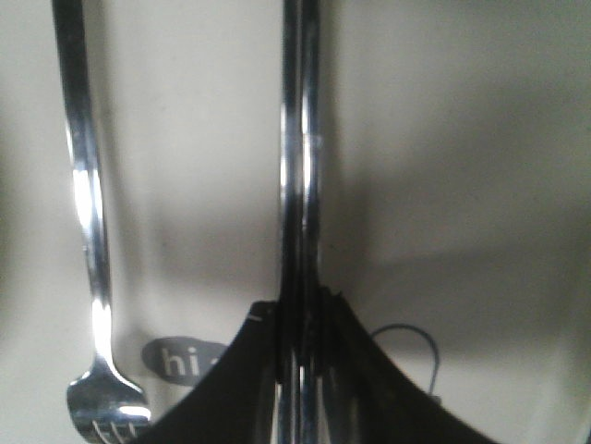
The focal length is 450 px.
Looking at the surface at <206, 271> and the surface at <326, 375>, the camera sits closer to the surface at <326, 375>.
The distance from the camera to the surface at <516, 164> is 11.5 cm.
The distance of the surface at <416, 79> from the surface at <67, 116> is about 8.8 cm.
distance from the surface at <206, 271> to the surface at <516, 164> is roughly 8.8 cm
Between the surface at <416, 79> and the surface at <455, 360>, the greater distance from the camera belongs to the surface at <455, 360>.
